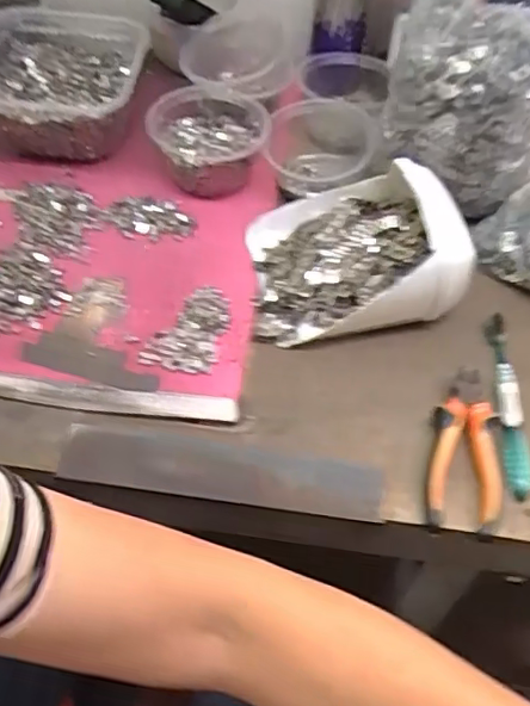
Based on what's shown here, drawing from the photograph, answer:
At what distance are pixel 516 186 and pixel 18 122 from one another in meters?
0.487

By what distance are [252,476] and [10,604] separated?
26.0cm

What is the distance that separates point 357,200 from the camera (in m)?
0.672

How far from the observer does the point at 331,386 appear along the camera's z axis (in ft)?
1.940

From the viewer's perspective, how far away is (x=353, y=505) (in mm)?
513

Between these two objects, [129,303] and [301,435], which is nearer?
[301,435]

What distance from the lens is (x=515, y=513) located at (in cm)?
52.1

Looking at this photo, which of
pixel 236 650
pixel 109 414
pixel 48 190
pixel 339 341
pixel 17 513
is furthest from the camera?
pixel 48 190

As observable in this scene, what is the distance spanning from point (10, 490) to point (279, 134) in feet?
1.864

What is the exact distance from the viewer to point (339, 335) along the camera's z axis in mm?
612

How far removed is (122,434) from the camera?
0.543 metres

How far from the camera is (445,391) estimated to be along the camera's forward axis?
0.578 metres

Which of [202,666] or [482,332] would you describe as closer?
[202,666]

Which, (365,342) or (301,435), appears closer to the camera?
(301,435)

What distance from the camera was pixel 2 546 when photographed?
0.949 feet

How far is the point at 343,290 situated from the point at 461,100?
0.184m

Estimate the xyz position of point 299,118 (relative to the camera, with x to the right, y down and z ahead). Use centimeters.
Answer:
(3.7, -24.9, 77.4)

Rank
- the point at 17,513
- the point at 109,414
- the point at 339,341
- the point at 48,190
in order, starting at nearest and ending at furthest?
the point at 17,513
the point at 109,414
the point at 339,341
the point at 48,190

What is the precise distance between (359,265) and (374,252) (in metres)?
0.020

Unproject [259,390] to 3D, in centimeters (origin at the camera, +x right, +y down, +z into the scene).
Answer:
(-0.4, 3.2, 58.2)

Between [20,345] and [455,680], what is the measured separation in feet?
1.404

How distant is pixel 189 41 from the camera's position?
2.596ft

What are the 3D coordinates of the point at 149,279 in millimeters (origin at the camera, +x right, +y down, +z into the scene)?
(-104, -65, 640)
